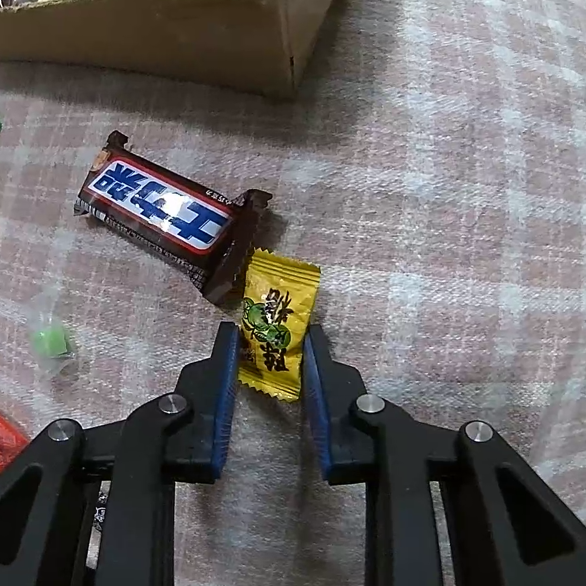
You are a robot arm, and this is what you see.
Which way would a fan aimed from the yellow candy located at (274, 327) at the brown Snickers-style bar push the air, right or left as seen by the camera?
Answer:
left
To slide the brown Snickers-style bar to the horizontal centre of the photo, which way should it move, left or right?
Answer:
right
